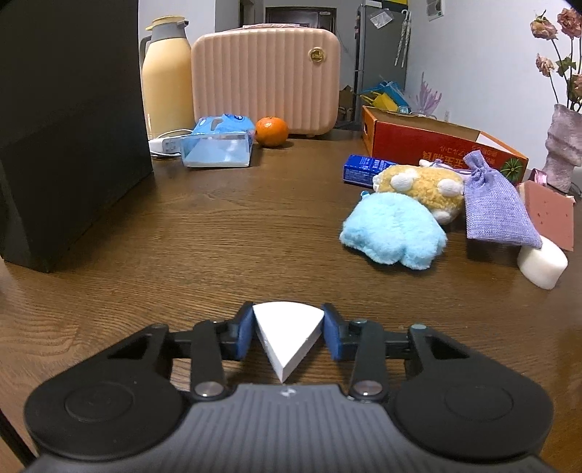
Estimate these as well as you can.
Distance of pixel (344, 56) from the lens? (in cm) Roughly 371.8 centimeters.
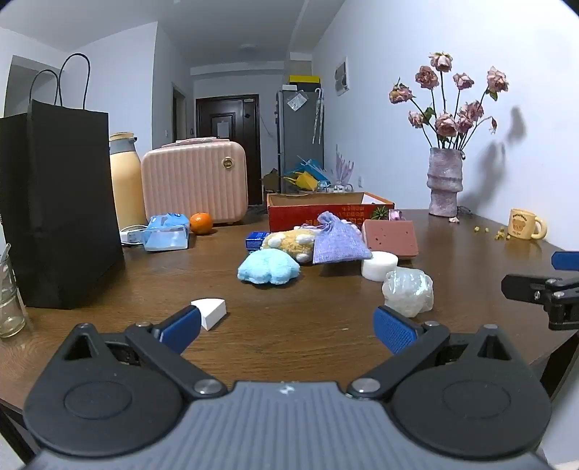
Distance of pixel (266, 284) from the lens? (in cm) Roughly 41.0 centimeters.
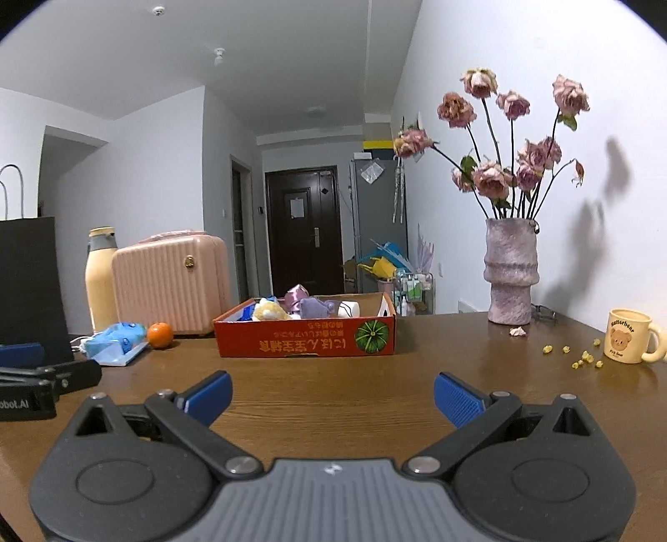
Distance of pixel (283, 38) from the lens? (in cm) Roughly 185.2 centimeters.
